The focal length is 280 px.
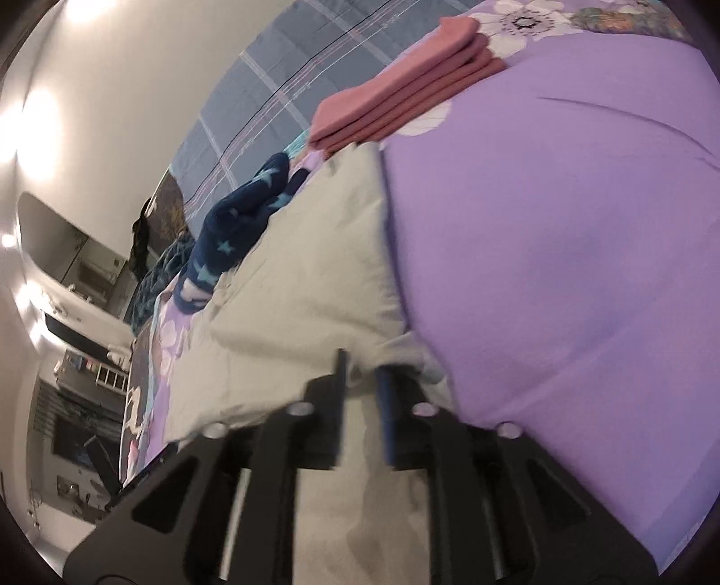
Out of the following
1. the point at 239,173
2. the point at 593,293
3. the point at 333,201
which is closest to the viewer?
the point at 593,293

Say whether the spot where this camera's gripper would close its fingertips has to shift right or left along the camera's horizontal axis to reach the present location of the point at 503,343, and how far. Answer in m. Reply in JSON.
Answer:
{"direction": "right", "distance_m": 0.047}

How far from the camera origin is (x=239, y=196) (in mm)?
335

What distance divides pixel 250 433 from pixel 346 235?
4.73 inches

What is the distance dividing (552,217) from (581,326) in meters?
0.043

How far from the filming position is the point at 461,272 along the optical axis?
0.105 m

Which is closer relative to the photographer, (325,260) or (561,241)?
(561,241)

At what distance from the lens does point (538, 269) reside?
81 mm

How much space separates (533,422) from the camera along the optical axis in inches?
2.55

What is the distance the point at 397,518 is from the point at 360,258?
12.5cm

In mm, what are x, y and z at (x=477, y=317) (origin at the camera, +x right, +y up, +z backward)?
(42, -11, -94)

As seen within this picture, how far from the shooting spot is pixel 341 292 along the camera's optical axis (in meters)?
0.146

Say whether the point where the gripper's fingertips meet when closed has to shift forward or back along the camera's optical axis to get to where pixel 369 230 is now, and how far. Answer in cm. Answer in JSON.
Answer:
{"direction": "forward", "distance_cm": 2.1}

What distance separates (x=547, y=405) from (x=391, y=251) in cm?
10.3

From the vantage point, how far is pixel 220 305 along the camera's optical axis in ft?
1.010

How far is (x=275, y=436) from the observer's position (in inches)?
2.56

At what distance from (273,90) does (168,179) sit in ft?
2.182

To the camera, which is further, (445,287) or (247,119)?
(247,119)

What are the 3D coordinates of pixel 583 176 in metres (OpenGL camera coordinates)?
(0.089, 0.044, -0.077)

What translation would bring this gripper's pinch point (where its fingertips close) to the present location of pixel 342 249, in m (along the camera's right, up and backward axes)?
(-0.011, 0.058, -0.030)

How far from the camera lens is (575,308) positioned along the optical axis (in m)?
0.067

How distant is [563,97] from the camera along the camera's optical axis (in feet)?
0.307

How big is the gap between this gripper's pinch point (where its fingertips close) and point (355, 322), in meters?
0.020

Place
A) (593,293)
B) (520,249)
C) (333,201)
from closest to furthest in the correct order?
(593,293), (520,249), (333,201)

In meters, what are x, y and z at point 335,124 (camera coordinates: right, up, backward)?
(-0.021, 0.138, -0.209)

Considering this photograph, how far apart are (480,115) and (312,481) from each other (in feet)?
0.744

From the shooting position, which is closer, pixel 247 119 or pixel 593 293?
pixel 593 293
